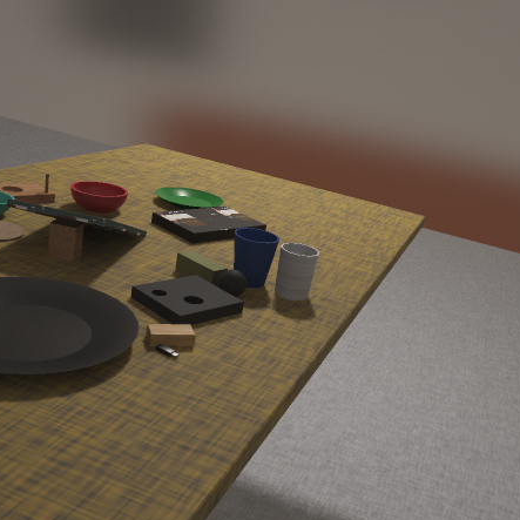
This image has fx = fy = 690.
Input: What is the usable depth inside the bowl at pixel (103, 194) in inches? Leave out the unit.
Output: 1.5
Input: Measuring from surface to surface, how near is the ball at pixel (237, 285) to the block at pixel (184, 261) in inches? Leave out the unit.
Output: 0.5
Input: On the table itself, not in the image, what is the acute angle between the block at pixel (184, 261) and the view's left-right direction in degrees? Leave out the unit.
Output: 43
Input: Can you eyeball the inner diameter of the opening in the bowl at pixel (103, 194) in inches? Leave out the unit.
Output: 3.9
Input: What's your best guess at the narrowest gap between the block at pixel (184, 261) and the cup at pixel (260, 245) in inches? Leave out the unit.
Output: 0.9
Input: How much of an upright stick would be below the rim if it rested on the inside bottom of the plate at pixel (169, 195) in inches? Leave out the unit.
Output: 0.5
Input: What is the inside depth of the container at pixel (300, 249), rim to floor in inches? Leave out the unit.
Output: 2.8
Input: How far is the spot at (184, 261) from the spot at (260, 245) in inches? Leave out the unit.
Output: 5.0
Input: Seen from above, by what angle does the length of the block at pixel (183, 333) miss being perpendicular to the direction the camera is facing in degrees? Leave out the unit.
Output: 17
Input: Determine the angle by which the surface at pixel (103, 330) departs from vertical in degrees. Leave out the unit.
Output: 73
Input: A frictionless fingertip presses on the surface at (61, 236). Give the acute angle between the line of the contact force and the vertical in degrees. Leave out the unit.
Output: 90
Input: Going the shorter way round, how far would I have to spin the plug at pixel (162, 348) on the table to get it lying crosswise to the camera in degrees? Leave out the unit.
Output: 35
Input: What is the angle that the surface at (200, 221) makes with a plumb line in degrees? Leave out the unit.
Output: 90
